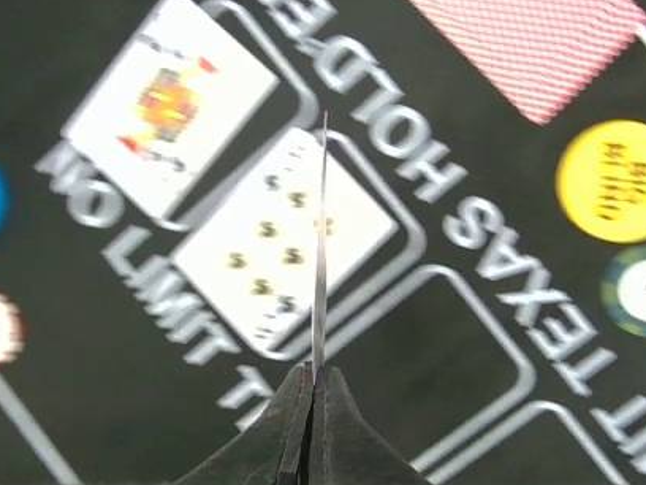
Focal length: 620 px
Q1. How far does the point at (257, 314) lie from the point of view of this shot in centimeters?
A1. 29.4

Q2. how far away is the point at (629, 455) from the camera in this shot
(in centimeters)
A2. 26.1

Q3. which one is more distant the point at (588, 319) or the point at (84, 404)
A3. point at (84, 404)

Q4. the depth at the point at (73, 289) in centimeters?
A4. 31.2

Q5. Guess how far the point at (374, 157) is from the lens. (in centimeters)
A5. 28.4

